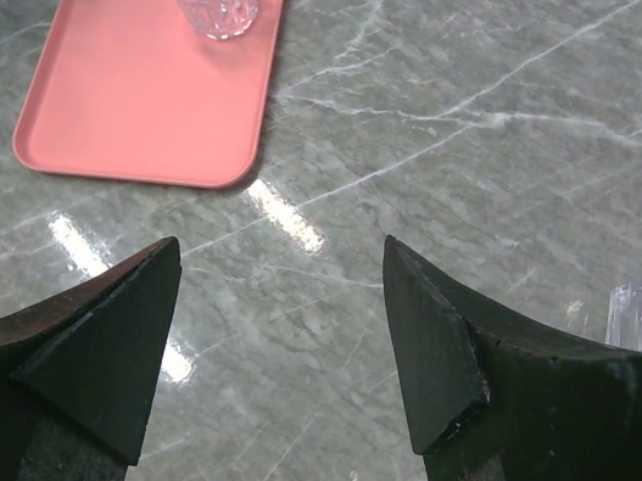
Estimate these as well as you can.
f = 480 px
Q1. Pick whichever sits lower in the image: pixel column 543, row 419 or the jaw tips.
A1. Pixel column 543, row 419

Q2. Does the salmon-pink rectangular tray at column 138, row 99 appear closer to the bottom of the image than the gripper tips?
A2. No

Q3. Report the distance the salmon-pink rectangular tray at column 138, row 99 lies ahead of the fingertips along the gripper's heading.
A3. Roughly 25.8 centimeters

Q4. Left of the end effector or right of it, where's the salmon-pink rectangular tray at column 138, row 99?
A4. Left

